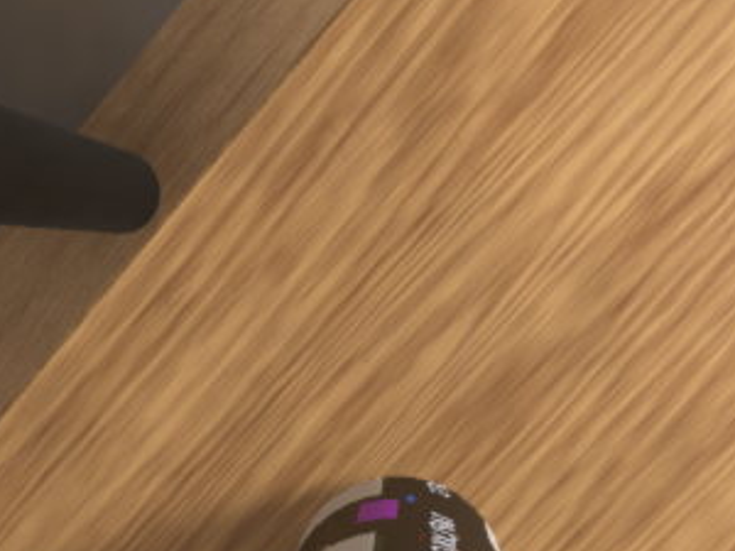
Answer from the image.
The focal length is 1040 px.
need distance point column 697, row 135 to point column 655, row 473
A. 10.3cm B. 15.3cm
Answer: A. 10.3cm
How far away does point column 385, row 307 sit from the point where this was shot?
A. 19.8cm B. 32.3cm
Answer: B. 32.3cm
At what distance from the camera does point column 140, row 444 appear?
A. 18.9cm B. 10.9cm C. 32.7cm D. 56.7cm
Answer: C. 32.7cm
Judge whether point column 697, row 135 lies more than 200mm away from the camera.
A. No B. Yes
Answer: B. Yes
